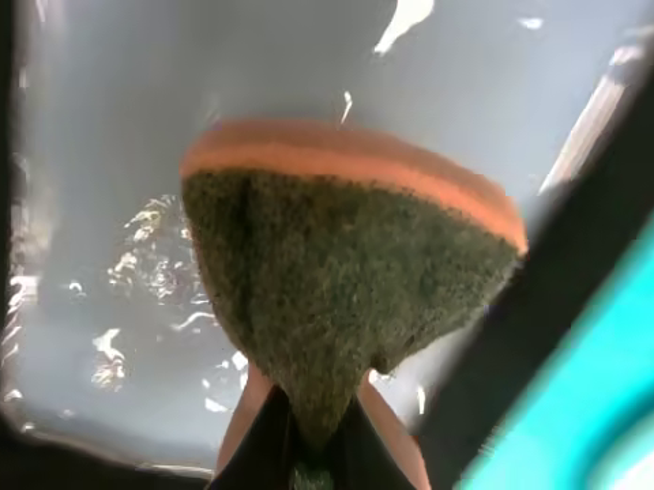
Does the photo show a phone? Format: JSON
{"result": false}
From where the camera sits, does the spot at pixel (181, 138) lie nearer than the sponge at (342, 266)? Format: JSON
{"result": false}
